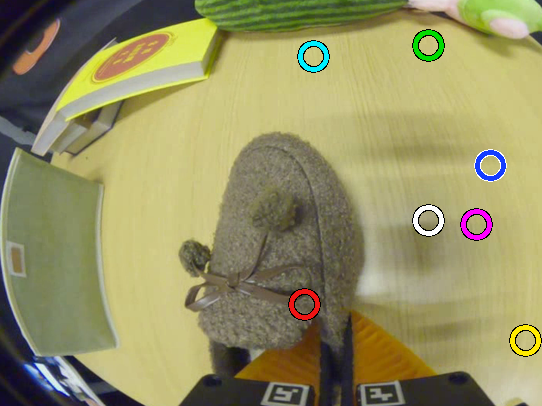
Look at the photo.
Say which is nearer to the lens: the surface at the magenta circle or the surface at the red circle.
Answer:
The surface at the red circle.
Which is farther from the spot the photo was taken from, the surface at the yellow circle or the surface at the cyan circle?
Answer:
The surface at the cyan circle.
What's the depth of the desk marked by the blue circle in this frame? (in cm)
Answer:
14.0 cm.
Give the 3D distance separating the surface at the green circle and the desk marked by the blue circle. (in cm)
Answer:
19.8 cm.
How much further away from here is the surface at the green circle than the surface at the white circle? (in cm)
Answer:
5.5 cm.
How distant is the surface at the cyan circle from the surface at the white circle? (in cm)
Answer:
24.6 cm.
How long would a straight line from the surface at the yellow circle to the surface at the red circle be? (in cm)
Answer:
17.7 cm.
